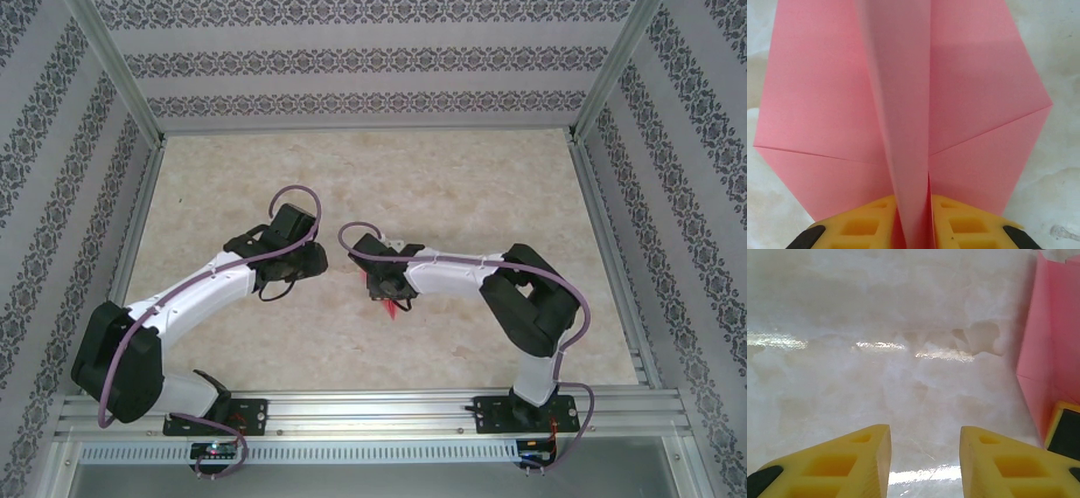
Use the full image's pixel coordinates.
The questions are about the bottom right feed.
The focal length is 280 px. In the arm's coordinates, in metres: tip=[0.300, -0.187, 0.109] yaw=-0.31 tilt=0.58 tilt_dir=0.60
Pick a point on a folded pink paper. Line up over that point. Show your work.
Folded pink paper: pixel (1077, 328)
Spot straight below the gripper: (870, 387)
Error right in the picture: about 0.147 m
Error up in the picture: about 0.041 m
Picture right, in the arm's axes = (cos(yaw), sin(yaw)) = (cos(-0.31), sin(-0.31)) = (0.952, -0.305)
Picture up, in the arm's axes = (-sin(yaw), cos(yaw)) = (0.305, 0.952)
Move = error right * picture right + error up * picture up = 0.147 * (0.952, -0.305) + 0.041 * (0.305, 0.952) = (0.152, -0.006) m
Goal = tip + move = (0.300, -0.187) + (0.152, -0.006) = (0.452, -0.193) m
Length of the move = sqrt(0.152^2 + (-0.006)^2) = 0.152 m
Lined up before moving (within 0.02 m)? 0.152 >= 0.02, so no
